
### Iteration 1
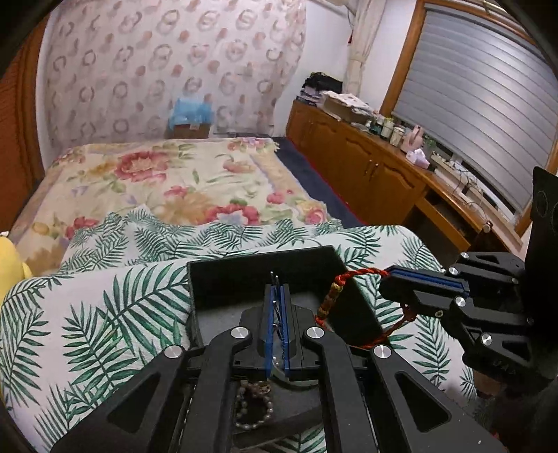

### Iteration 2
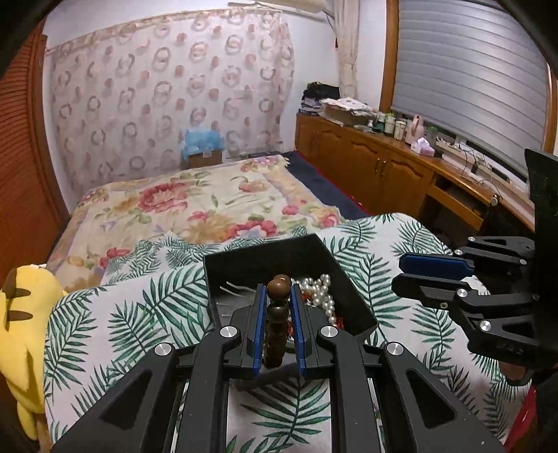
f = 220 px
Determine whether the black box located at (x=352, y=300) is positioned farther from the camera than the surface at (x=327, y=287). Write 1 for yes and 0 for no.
0
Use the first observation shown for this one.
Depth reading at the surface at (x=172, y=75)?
About 119.6 cm
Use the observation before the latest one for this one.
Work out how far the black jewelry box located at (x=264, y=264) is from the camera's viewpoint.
About 16.7 cm
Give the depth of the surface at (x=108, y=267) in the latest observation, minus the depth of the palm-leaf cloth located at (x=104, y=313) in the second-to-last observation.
42.1 cm
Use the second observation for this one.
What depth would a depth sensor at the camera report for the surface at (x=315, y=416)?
About 13.8 cm
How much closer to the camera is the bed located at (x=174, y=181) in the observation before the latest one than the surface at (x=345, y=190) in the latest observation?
93.4 cm
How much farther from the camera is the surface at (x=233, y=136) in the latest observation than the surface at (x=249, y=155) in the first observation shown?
75.0 cm
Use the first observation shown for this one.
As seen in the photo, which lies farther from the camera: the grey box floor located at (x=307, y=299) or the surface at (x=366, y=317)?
The grey box floor located at (x=307, y=299)
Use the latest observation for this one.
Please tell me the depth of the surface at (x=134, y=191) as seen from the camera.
About 96.8 cm
